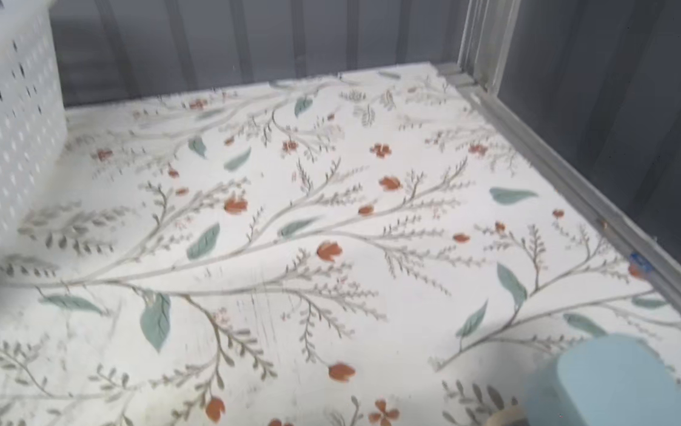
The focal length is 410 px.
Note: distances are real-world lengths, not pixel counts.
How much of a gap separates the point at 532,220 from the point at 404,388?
0.468 feet

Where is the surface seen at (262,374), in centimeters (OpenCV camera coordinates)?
(-3.6, 6.9, 18.2)

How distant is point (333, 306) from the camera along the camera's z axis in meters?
0.210

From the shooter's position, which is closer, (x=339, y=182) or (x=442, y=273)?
(x=442, y=273)

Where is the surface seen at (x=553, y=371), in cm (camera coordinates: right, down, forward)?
(6.2, 4.3, 11.4)

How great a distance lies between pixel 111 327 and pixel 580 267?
0.255m

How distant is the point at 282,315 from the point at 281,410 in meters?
0.048

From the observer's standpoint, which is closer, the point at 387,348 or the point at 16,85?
the point at 387,348

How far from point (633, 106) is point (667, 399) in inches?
11.30

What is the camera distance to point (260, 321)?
20.4cm

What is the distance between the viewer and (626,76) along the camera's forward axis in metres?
0.330

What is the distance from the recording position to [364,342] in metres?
0.194

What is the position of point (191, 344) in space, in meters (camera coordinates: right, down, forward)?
(-0.072, 0.060, 0.194)

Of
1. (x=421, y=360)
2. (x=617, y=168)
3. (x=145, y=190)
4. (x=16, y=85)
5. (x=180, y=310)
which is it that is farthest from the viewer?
(x=617, y=168)

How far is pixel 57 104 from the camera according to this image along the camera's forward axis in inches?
11.43

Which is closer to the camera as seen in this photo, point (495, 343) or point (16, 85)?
point (495, 343)

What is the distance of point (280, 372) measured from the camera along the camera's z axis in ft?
0.600

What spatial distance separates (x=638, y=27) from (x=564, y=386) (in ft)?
1.040

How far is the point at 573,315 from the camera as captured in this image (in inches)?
8.09

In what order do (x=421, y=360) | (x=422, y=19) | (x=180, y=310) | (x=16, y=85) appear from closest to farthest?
(x=421, y=360)
(x=180, y=310)
(x=16, y=85)
(x=422, y=19)

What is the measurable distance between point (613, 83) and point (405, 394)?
30.8 centimetres

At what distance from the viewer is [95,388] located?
0.581ft

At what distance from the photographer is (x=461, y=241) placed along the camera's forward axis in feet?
0.808
